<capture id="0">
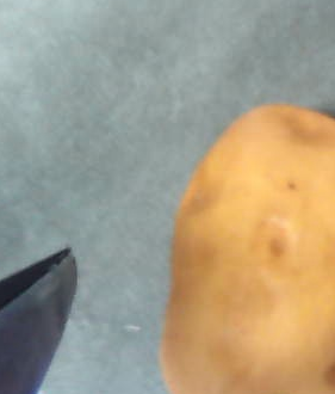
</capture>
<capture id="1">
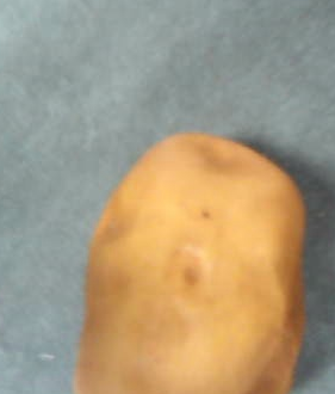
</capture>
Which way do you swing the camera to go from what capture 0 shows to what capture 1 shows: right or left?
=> Right.
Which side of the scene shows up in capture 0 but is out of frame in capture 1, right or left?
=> Left.
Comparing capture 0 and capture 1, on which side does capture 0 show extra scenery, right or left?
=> Left.
